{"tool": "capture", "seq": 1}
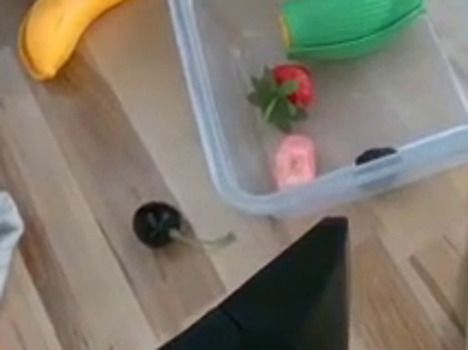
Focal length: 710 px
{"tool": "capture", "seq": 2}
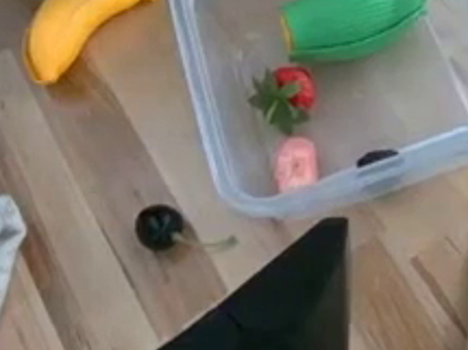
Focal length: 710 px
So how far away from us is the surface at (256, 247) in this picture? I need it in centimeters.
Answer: 40 cm
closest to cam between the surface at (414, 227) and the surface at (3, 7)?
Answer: the surface at (414, 227)
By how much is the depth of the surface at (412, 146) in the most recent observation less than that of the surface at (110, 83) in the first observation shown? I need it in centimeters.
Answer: 7 cm
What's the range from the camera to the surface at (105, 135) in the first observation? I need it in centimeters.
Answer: 45 cm
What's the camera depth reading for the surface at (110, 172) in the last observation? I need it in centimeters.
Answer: 44 cm
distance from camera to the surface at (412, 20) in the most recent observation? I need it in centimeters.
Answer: 40 cm
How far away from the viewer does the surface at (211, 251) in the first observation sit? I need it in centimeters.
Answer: 40 cm
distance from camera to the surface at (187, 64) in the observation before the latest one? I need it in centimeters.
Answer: 37 cm
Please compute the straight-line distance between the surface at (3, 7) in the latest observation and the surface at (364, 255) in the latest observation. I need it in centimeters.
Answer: 31 cm
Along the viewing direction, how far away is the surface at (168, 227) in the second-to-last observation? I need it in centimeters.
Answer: 40 cm
